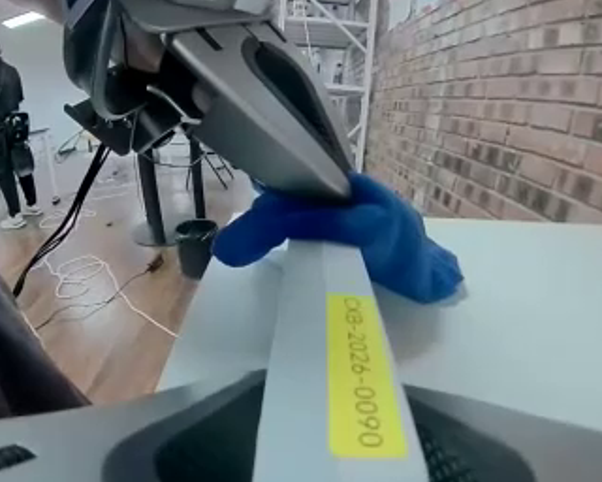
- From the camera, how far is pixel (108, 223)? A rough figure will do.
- 201 cm.
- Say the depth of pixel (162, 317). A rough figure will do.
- Its depth is about 118 cm.
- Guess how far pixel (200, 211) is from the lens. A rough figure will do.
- I'd say 211 cm.
